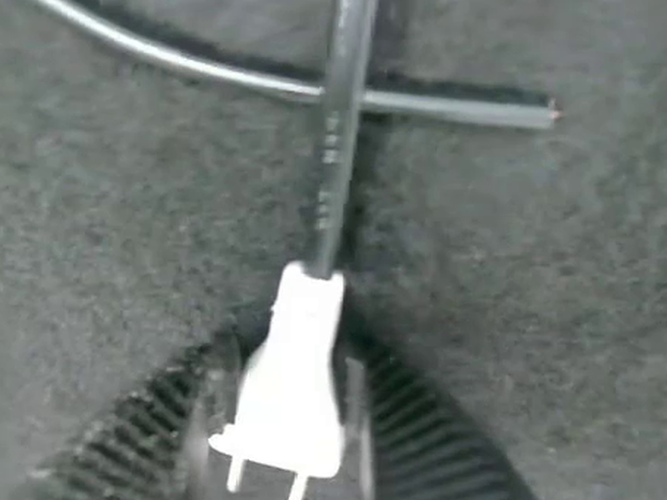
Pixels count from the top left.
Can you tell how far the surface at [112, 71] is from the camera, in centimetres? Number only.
8.8
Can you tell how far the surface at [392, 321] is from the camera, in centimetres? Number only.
11.0
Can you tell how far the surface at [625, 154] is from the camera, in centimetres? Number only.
9.2
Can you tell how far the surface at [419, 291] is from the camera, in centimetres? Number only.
10.6
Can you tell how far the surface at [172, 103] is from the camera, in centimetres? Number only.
9.1
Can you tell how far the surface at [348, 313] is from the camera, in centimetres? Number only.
10.9
